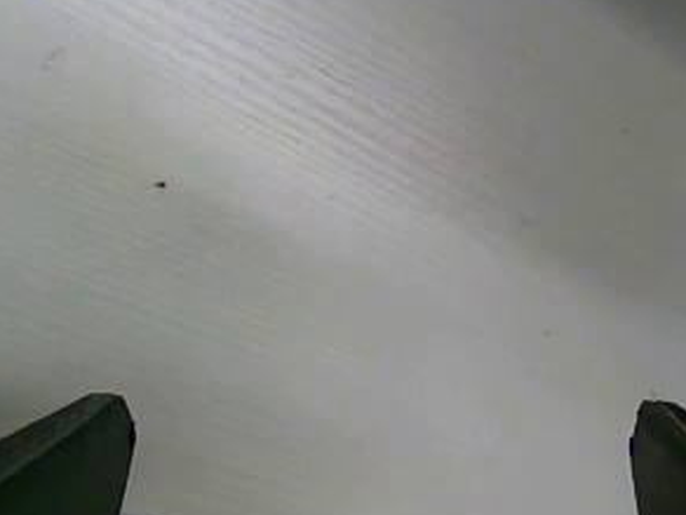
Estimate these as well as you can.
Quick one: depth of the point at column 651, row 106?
Estimated at 29.7 cm.
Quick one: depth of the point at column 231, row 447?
Estimated at 28.3 cm.
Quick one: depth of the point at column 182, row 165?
Estimated at 26.4 cm.
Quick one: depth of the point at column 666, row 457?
Estimated at 12.7 cm.
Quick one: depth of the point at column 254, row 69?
Estimated at 26.4 cm.
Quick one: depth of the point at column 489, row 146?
Estimated at 28.6 cm.
